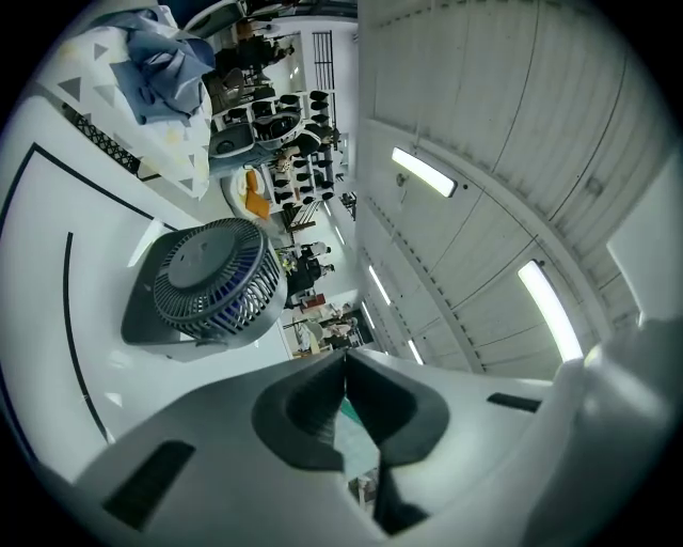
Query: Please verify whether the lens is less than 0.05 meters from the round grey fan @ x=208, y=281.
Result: No.
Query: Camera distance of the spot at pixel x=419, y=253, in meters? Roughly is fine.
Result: 2.81 meters.
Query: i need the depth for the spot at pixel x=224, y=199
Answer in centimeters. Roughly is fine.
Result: 193 centimeters.
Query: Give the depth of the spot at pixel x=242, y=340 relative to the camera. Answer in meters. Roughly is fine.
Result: 0.15 meters.
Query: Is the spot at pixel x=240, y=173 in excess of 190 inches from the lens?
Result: No.
